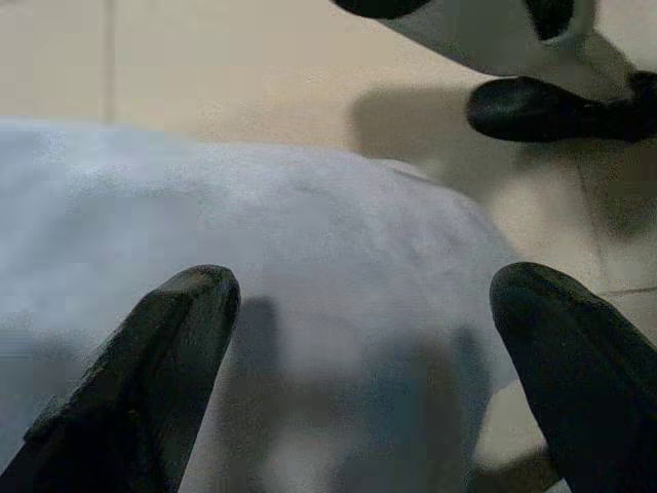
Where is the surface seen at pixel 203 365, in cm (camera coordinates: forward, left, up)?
(8.5, 2.6, -2.4)

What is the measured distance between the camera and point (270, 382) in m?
0.11

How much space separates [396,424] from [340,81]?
1.492 ft

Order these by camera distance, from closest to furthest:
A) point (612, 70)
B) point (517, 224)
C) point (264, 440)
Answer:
1. point (264, 440)
2. point (612, 70)
3. point (517, 224)

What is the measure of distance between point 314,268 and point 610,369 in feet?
0.30

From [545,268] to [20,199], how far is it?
0.14 m

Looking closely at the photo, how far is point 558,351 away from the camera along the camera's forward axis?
7.6 centimetres

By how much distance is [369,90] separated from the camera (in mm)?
492

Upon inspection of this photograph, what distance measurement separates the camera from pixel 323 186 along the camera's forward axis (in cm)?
17.6

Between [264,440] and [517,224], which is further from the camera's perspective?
[517,224]

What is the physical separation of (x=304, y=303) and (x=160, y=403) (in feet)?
0.23

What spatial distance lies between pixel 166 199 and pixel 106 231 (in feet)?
0.07

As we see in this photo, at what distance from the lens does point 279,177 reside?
167mm

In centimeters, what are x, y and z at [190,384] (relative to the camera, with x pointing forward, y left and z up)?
(7.7, 2.6, -2.6)

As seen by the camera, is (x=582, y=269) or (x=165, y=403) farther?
(x=582, y=269)

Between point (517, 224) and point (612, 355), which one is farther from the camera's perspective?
point (517, 224)

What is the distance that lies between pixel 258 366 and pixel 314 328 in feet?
0.07

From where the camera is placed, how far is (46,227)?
0.385 feet

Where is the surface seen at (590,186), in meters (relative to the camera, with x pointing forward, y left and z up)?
(0.435, -0.273, 0.063)

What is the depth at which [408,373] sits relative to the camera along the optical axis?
13.4 centimetres

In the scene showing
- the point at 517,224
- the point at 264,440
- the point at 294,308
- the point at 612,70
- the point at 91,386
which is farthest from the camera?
the point at 517,224

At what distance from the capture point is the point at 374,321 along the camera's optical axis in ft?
0.46

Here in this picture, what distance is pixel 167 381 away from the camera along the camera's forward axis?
6.8cm
